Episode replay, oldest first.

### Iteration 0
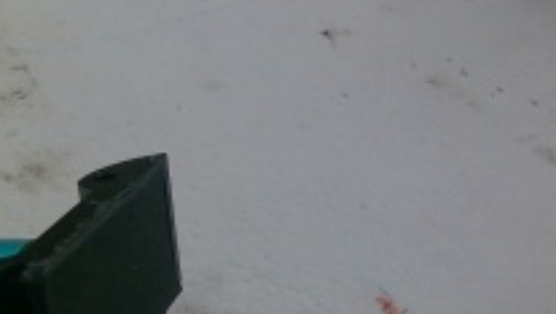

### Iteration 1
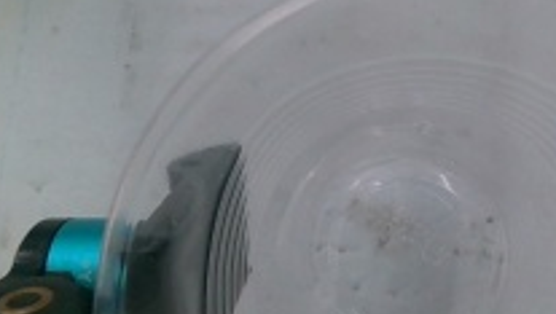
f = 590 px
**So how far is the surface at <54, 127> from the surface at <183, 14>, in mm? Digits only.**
55

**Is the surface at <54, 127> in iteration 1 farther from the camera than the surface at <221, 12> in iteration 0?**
No.

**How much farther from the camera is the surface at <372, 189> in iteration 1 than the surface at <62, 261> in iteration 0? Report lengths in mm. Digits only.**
110

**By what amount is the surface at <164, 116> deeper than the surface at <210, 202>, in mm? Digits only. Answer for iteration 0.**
30

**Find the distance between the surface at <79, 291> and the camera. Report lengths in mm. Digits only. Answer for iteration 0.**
68

